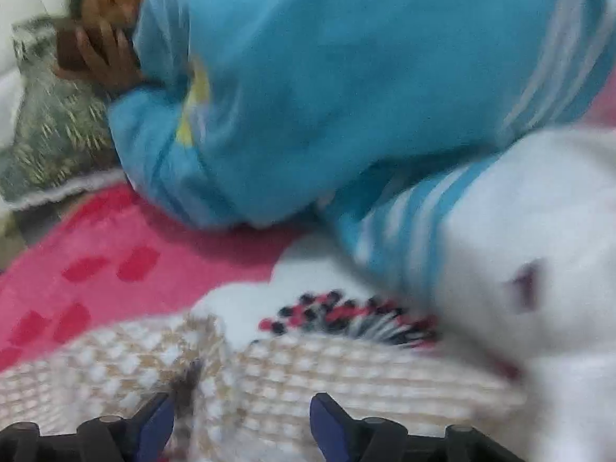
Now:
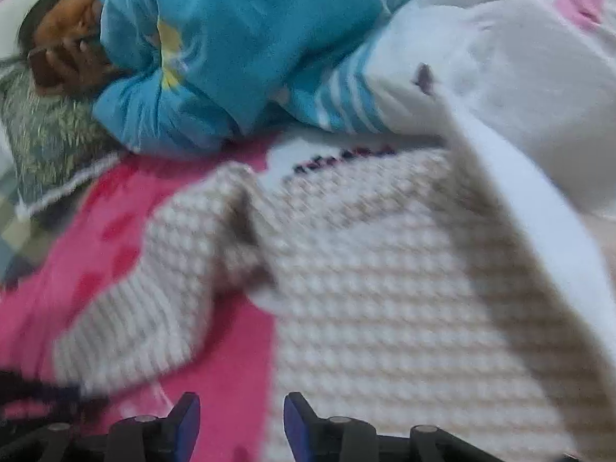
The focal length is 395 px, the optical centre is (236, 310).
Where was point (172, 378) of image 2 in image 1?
out of view
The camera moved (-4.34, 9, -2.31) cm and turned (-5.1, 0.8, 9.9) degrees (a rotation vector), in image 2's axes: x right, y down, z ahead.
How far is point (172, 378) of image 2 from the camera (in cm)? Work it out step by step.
Match in image 1: out of view, so can't triangulate
Depth ≈ 29.9 cm
